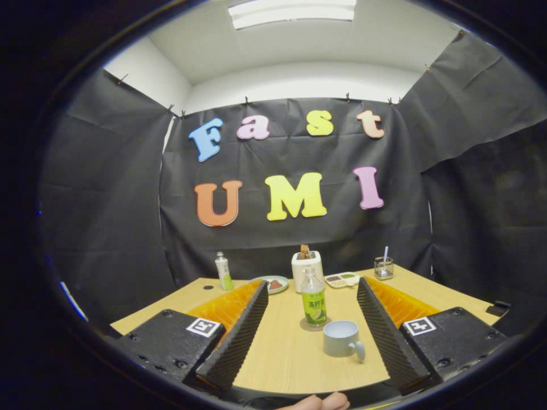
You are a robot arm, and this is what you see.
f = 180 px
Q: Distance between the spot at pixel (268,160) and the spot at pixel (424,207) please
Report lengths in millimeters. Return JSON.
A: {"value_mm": 1082}
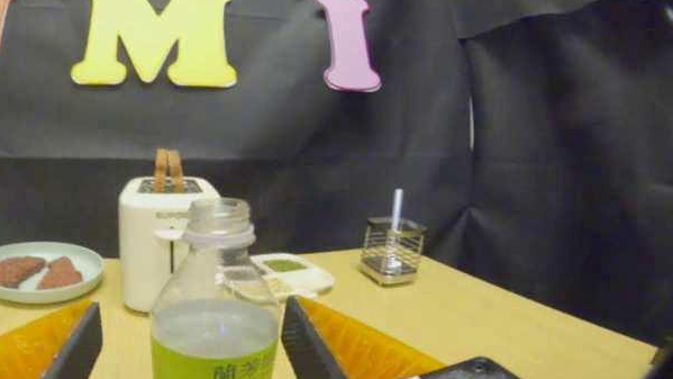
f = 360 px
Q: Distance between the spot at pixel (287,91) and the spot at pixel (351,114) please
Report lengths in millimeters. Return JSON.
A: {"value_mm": 168}
